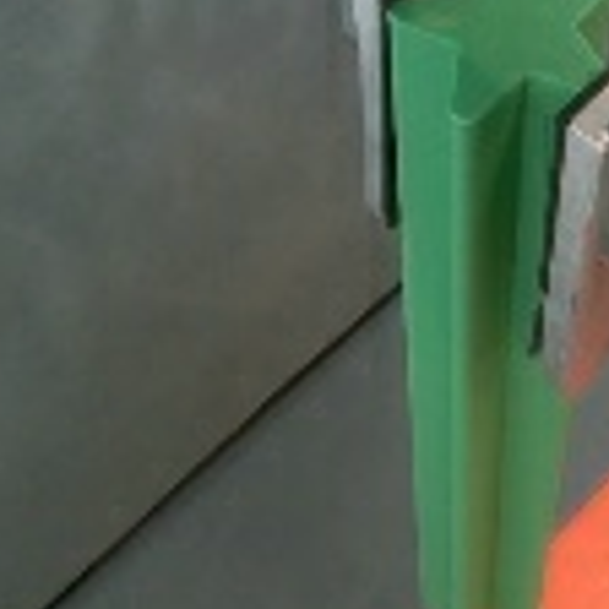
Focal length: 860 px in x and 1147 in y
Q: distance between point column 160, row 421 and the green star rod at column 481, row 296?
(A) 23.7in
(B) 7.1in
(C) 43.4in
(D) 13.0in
(D)
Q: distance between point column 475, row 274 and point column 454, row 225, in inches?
0.4in.
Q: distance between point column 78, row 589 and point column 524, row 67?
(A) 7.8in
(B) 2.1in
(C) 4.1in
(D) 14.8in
(D)
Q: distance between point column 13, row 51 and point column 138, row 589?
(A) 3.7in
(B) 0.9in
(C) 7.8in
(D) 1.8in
(C)
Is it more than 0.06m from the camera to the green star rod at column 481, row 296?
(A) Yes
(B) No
(A)
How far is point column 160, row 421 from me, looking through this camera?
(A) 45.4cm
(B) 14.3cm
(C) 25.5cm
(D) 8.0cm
(A)
